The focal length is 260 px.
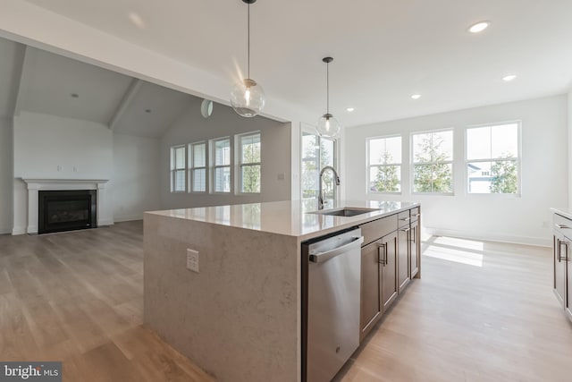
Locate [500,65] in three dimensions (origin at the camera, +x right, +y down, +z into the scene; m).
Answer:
(2.80, -1.63, 3.40)

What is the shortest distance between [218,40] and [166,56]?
0.84m

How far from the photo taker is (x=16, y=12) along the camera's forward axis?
2262mm

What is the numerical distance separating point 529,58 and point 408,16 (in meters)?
2.00

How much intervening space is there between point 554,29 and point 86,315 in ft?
16.6

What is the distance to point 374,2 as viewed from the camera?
7.39 feet

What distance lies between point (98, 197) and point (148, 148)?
224 centimetres

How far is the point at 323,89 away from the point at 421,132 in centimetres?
286

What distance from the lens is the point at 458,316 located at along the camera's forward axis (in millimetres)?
2141

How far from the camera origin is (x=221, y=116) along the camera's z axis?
668cm

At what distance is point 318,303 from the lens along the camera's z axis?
1.19 meters

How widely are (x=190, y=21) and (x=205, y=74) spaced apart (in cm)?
116

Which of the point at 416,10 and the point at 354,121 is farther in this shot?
the point at 354,121

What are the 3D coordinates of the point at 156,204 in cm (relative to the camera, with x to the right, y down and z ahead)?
(-427, 44, 863)

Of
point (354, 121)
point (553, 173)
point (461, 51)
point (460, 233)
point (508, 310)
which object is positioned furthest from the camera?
point (354, 121)

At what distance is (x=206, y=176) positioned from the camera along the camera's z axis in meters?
7.17

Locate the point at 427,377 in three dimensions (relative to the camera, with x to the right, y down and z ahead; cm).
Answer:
(79, 104, 145)

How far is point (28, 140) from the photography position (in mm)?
5832

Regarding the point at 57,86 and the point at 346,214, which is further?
the point at 57,86

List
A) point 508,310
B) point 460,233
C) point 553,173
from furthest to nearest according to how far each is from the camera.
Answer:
point 460,233 → point 553,173 → point 508,310

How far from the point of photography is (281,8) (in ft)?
7.70

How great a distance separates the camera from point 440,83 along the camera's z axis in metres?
3.99

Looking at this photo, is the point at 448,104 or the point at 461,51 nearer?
the point at 461,51
